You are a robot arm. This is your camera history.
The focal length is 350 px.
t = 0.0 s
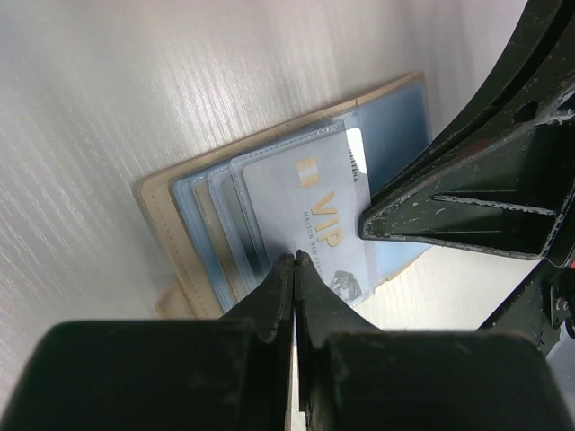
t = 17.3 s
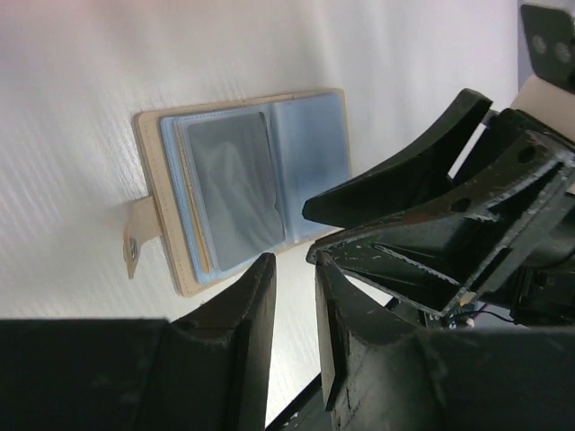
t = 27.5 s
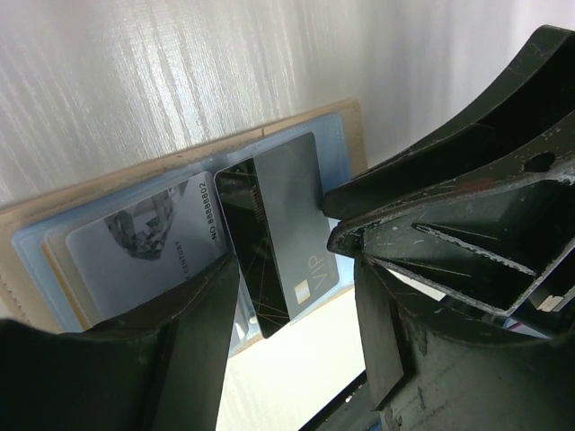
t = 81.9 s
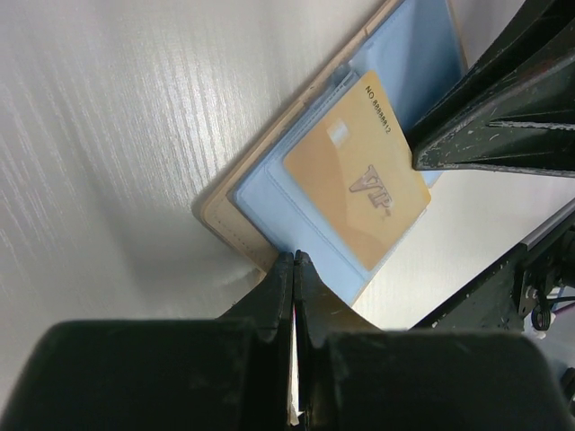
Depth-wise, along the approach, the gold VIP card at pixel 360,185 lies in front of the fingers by 3.2 centimeters.
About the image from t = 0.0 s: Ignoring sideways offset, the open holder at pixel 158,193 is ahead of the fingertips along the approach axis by 0.5 centimeters.
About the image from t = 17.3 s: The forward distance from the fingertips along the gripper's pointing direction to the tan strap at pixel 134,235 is 2.5 centimeters.
